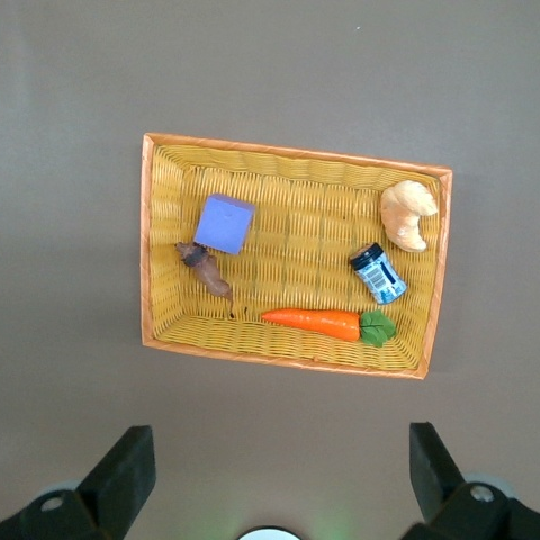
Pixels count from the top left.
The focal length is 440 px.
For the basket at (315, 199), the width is 39.6 cm.
